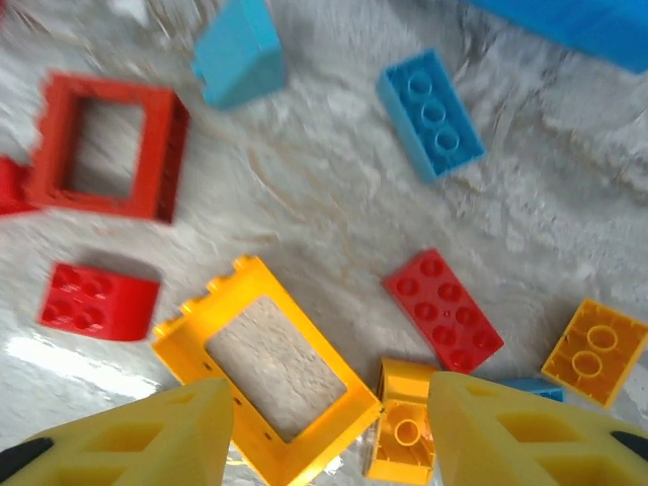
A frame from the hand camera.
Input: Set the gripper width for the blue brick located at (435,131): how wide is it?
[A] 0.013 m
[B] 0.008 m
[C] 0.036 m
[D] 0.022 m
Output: [C]
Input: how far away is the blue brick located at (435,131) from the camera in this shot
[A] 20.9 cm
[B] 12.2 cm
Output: [A]
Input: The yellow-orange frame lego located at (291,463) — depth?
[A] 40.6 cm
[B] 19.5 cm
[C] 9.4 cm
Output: [B]
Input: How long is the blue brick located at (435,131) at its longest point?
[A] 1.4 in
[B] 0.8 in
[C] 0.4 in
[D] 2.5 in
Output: [D]
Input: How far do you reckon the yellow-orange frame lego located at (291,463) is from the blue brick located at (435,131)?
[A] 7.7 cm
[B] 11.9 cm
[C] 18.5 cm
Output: [C]
